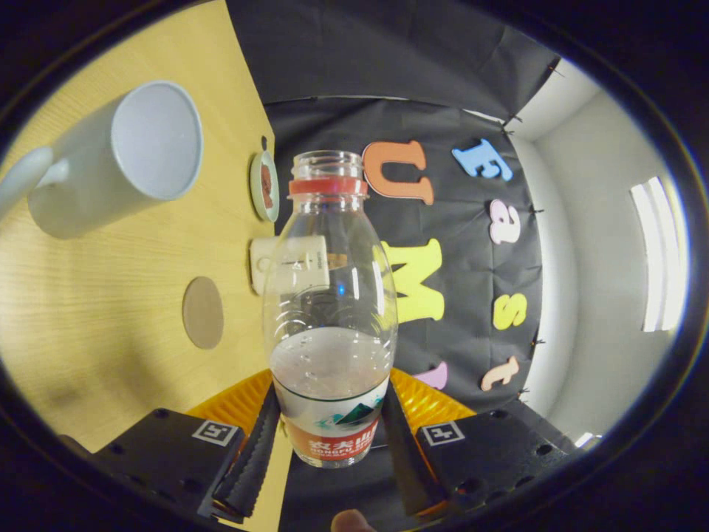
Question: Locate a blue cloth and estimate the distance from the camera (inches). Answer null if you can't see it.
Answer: null

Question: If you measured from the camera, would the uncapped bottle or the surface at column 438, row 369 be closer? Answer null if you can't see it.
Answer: The uncapped bottle is closest.

